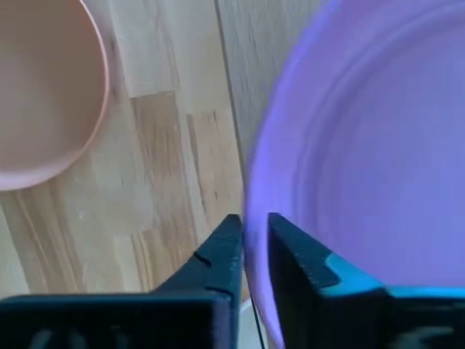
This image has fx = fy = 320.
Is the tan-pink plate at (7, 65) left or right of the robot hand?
left
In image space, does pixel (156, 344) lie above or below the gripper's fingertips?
below
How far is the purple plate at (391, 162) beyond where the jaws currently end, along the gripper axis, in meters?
0.032 m
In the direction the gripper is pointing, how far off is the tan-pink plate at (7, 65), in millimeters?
173 mm
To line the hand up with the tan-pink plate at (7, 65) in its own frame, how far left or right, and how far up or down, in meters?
left: 0.187 m, then up: 0.048 m
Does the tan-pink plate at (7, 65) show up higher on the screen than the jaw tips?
yes
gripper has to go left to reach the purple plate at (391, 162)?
no
